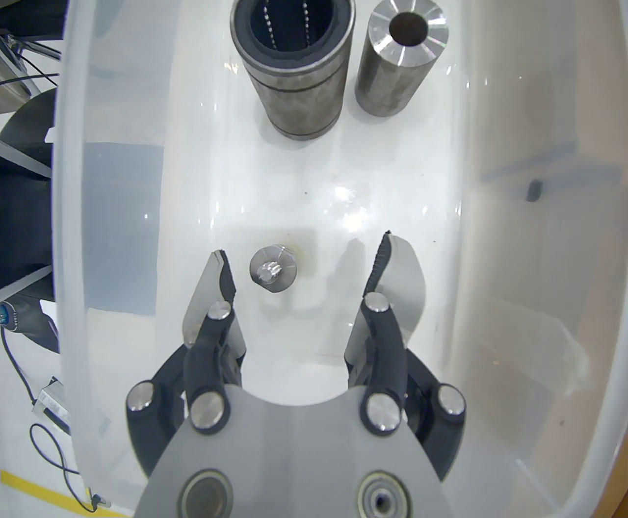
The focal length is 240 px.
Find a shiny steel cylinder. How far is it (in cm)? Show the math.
Location: (408, 33)
Endpoints: (363, 49), (433, 64)
Span in the image = sqrt((433 - 363)^2 + (64 - 49)^2) = 72 px
Actual span ≈ 3.4 cm
Depth = focal length * actual span / span in the image = 240 * 3.4 / 72 = 11.3 cm
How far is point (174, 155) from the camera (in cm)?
16.6
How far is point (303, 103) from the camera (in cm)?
11.4
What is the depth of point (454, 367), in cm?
16.1
